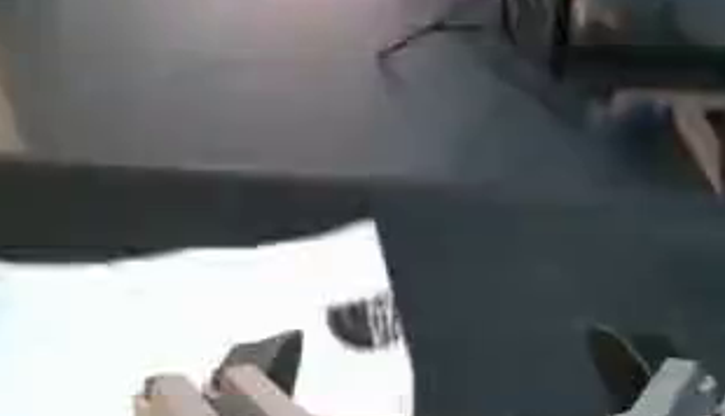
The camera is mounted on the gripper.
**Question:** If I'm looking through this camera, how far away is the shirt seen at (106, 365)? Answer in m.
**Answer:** The estimated depth of the shirt seen at (106, 365) from the camera is 0.277 meters.

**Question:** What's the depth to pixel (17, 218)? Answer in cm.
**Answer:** Measured from the camera, pixel (17, 218) is 35.3 centimeters away.

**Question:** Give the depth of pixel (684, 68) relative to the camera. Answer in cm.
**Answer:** The camera sees pixel (684, 68) at a depth of 220.7 centimeters.

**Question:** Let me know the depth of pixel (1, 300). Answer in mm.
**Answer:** Pixel (1, 300) appears at a camera distance of 307 millimeters.

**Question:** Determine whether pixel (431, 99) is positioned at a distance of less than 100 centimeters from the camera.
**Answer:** no

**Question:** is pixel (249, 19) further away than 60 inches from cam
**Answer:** yes

